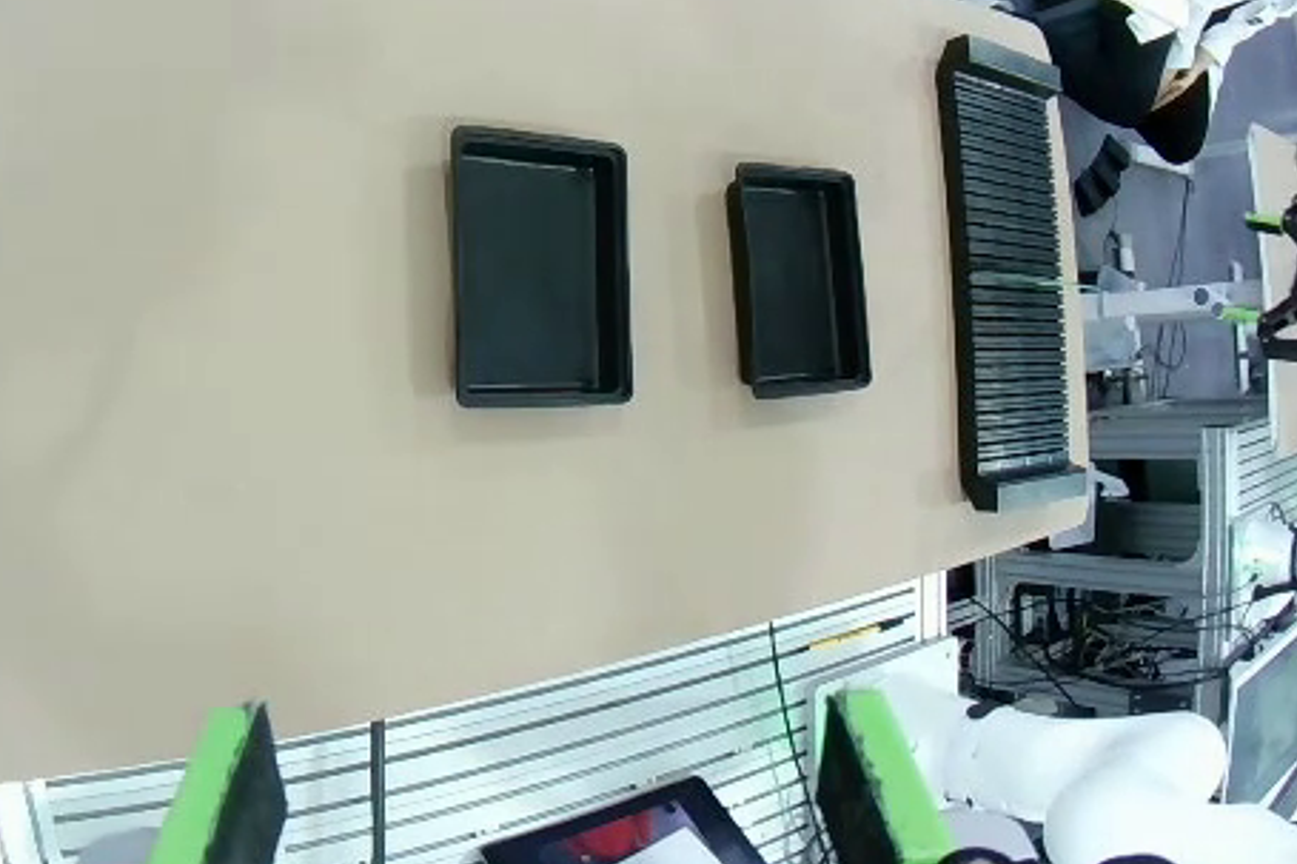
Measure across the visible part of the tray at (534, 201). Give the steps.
True size ≈ 12.6 cm
Edges: (454, 267), (625, 263)
Size in the image = √((625 - 454)² + (267 - 263)²) = 171 px
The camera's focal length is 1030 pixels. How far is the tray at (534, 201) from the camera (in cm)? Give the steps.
Depth = focal length · true size / size in the image = 1030 · 12.6 / 171 = 75.9 cm
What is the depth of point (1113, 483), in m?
2.240
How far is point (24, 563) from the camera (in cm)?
54.9
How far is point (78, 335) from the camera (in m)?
0.567
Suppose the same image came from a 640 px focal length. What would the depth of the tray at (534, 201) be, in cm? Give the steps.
Depth = focal length · true size / size in the image = 640 · 12.6 / 171 = 47.2 cm
